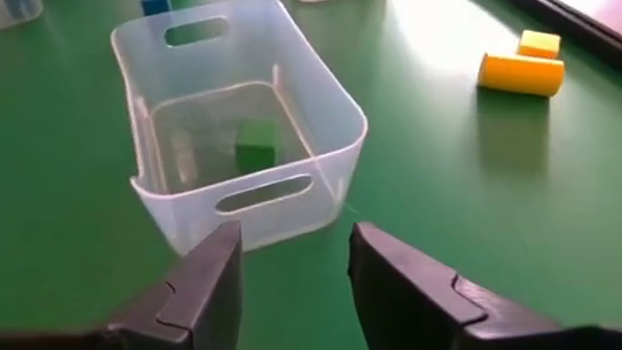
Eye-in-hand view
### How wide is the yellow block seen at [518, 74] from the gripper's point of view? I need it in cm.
2.9cm.

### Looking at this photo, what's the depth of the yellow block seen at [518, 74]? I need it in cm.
36.8cm.

